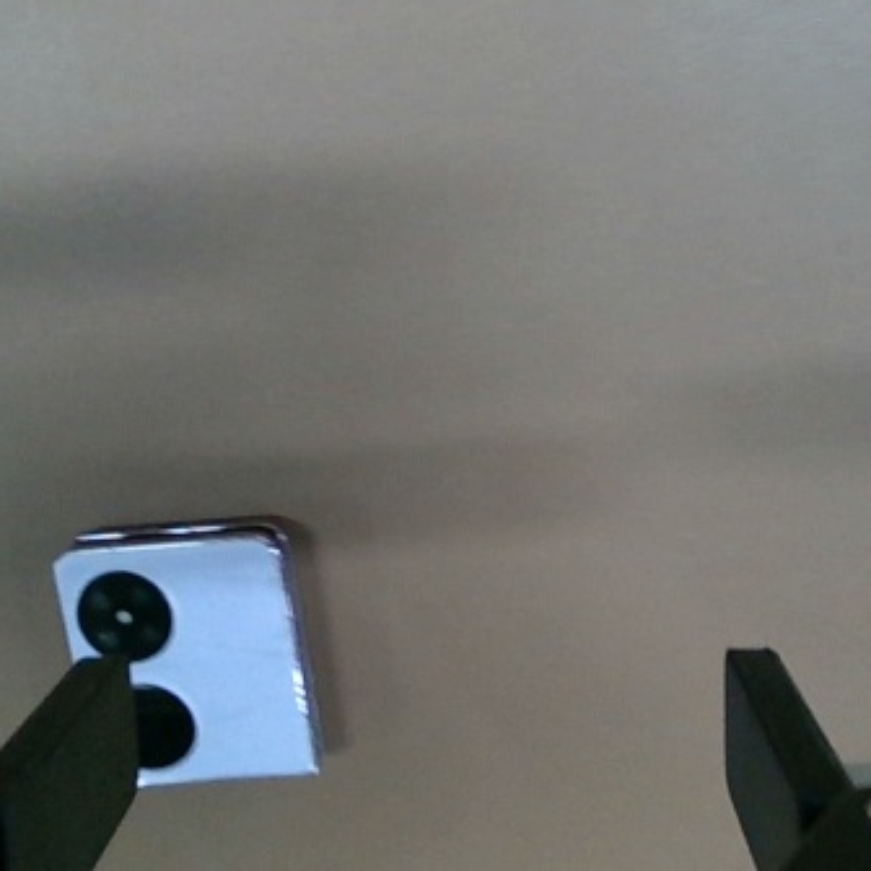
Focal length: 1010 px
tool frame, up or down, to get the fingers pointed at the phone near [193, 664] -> Down.
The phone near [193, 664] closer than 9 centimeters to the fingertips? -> Nope.
